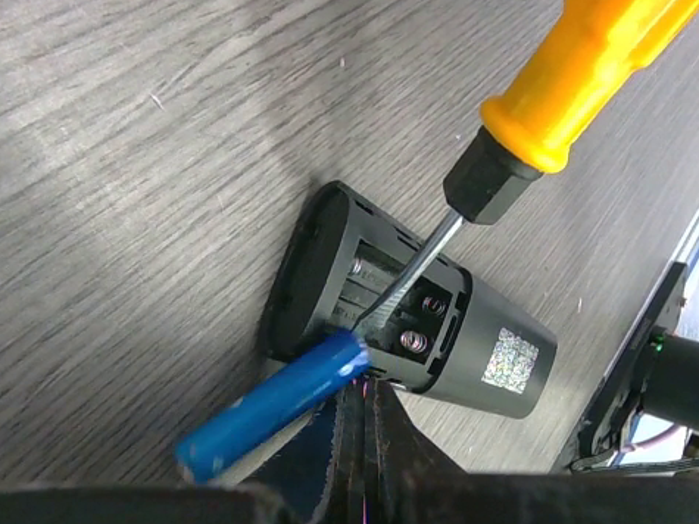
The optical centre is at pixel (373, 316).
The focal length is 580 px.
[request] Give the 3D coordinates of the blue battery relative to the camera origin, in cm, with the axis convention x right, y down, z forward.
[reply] (-1.9, 1.7, 11.3)
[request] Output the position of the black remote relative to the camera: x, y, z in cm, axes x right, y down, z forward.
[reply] (0.9, 0.1, 15.1)
